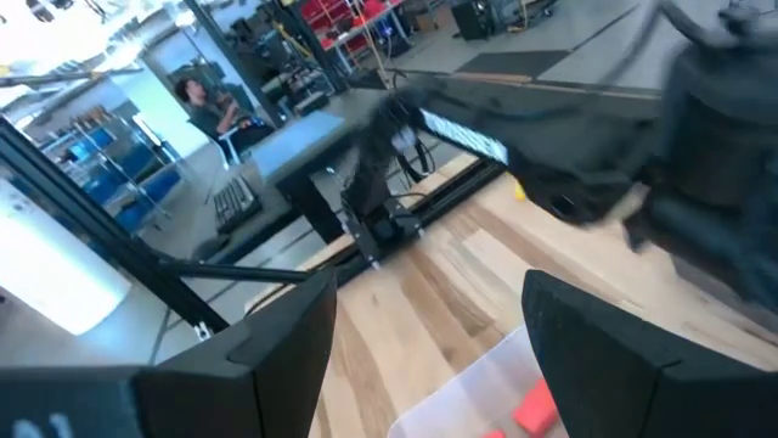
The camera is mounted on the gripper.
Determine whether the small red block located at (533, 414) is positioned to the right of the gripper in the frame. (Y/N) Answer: Y
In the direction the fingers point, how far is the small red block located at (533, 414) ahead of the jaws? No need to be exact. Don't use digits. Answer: Two hundred one millimetres
